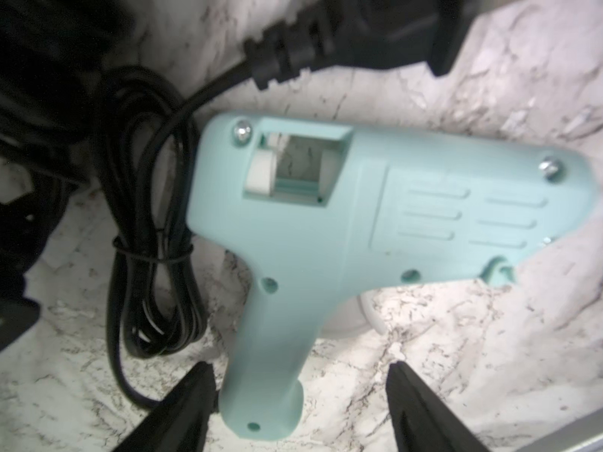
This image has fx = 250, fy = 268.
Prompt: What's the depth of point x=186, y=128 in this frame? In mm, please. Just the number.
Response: 69

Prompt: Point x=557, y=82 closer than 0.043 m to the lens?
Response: No.

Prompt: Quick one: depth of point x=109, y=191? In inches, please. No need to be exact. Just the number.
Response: 3

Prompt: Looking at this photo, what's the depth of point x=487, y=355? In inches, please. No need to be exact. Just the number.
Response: 4

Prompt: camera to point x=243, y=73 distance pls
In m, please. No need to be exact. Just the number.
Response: 0.06

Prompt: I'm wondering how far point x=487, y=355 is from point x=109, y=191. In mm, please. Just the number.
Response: 158

